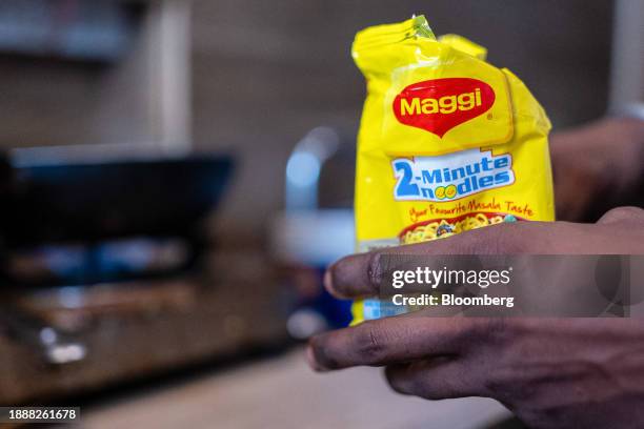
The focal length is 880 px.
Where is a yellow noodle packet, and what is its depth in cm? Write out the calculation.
Location: (441, 144)
Opposite edges: (405, 310), (422, 16)
Size in pixels = √((422 − 405)² + (310 − 16)²) = 294 px
Physical size ≈ 12.0 cm
Distance = focal length × physical size ÷ size in pixels = 880 × 12.0 ÷ 294 = 35.9 cm
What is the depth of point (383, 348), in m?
0.351
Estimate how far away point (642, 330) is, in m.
0.317
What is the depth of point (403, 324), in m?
0.345
